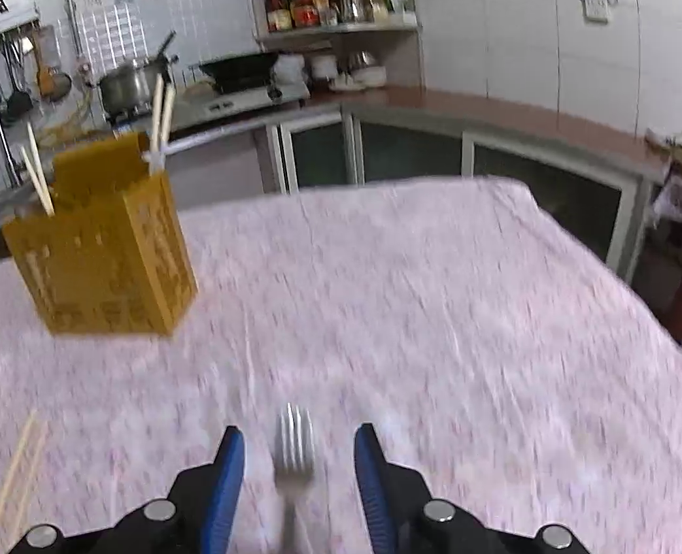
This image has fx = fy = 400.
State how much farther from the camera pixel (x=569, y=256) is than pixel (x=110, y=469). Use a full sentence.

From the viewpoint, pixel (x=569, y=256) is farther than pixel (x=110, y=469) by approximately 179 mm.

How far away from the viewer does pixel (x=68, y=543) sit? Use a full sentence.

The distance from the camera to pixel (x=68, y=543) is 54 mm.

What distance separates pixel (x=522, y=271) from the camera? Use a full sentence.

The camera sees pixel (x=522, y=271) at a depth of 369 mm.

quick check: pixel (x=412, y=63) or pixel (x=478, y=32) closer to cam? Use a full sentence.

Of pixel (x=412, y=63) and pixel (x=478, y=32), the camera is closer to pixel (x=478, y=32).

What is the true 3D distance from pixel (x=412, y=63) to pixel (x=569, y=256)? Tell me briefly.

Straight-line distance, pixel (x=412, y=63) to pixel (x=569, y=256): 1700 mm.

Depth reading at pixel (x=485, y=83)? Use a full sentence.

The distance between the camera and pixel (x=485, y=83) comes out to 1530 mm.

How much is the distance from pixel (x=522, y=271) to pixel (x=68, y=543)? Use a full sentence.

The distance from pixel (x=522, y=271) to pixel (x=68, y=543) is 397 mm.

